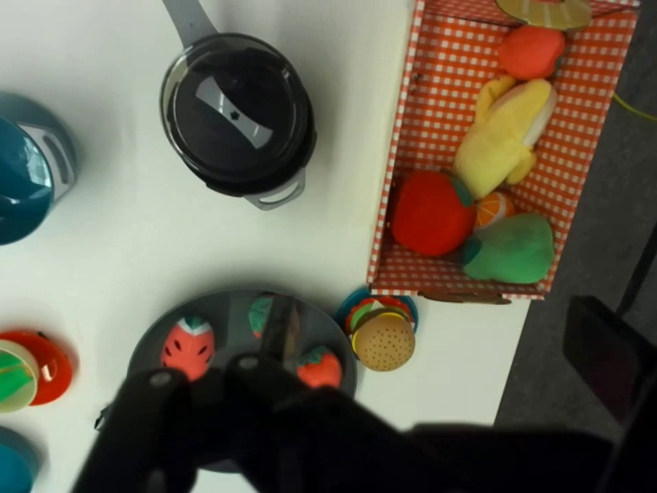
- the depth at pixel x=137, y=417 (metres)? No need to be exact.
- Estimated at 0.10 metres.
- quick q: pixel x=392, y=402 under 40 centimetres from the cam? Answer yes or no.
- No.
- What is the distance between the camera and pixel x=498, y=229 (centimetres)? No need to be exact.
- 46 centimetres.
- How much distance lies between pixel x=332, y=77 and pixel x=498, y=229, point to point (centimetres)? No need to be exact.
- About 21 centimetres, straight-line.
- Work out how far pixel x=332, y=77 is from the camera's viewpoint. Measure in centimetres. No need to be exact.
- Around 47 centimetres.
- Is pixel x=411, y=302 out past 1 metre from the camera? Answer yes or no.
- No.
